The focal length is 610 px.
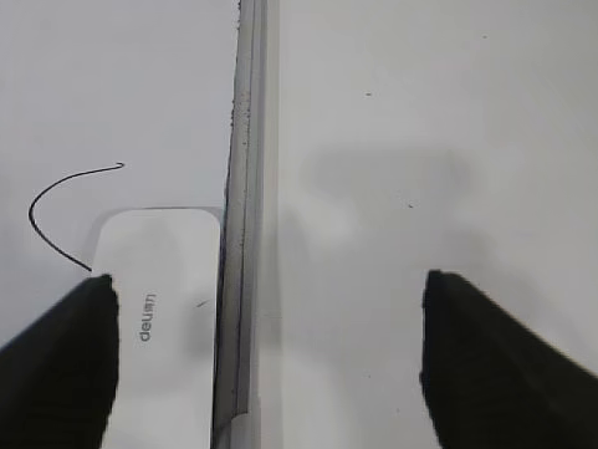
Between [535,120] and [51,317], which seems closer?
[51,317]

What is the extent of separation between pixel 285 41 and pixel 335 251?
174mm

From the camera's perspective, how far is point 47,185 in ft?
1.164

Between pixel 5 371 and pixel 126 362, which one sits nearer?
pixel 5 371

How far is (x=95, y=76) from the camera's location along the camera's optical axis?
1.324 feet

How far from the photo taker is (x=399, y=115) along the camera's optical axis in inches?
15.89

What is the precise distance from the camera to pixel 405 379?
0.312 meters

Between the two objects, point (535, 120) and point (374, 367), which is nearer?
point (374, 367)

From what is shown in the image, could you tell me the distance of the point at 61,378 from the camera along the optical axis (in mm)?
91

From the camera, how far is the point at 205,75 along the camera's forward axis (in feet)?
1.336

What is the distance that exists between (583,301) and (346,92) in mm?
192

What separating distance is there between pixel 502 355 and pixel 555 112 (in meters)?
0.361

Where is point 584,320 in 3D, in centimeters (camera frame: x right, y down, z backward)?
(14.9, 4.9, -33.1)

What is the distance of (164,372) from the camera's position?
0.266 m

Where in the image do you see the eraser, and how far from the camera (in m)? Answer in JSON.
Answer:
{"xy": [165, 340], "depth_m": 0.273}

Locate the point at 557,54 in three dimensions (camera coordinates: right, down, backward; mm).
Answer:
(184, -122, -439)

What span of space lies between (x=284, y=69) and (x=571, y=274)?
22.2 centimetres

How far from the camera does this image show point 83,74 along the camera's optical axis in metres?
0.404
